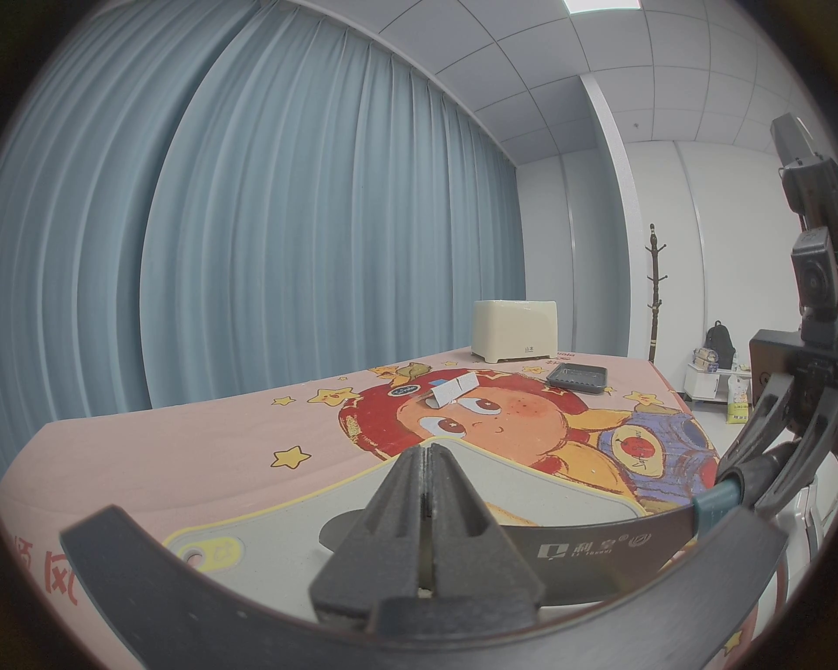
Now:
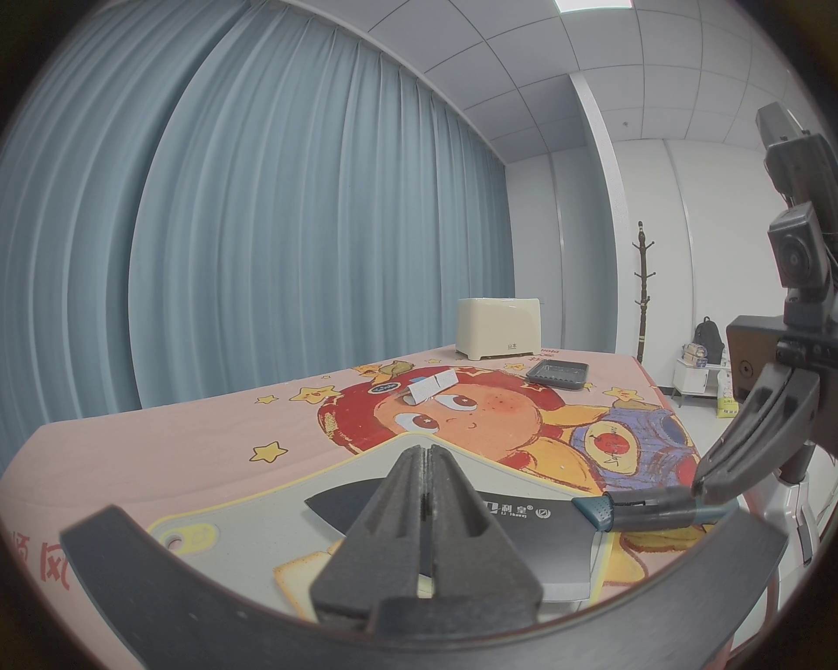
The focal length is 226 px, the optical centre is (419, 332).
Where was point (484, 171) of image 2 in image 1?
[495, 173]
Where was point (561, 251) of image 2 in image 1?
[573, 254]
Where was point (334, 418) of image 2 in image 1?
[356, 421]
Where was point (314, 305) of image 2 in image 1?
[327, 305]
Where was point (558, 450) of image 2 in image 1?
[587, 454]
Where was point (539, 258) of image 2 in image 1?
[550, 261]
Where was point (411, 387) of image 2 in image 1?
[434, 391]
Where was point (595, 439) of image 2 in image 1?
[621, 442]
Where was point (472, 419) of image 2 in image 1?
[498, 423]
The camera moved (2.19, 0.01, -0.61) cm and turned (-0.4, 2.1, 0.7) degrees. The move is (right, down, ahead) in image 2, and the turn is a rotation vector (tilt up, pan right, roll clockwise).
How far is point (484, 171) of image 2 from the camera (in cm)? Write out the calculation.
In image 1: (495, 173)
Lens distortion: too large to triangulate
Depth ≈ 205.9 cm
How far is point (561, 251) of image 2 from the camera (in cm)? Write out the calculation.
In image 1: (573, 254)
Lens distortion: too large to triangulate
Depth ≈ 225.2 cm
